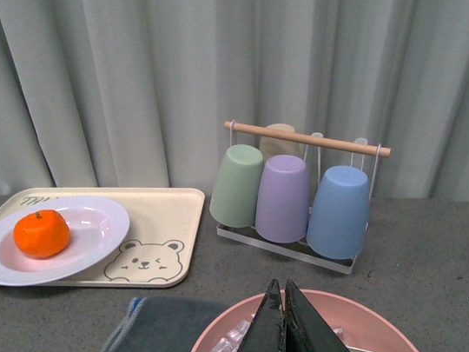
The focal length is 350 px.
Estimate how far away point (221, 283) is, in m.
0.498
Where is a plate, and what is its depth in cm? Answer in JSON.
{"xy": [98, 220], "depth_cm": 60.5}
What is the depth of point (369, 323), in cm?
32.1
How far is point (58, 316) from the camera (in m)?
0.447
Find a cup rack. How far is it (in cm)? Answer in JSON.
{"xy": [299, 250], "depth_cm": 53.2}
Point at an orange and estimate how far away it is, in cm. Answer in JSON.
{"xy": [40, 233], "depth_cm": 50.9}
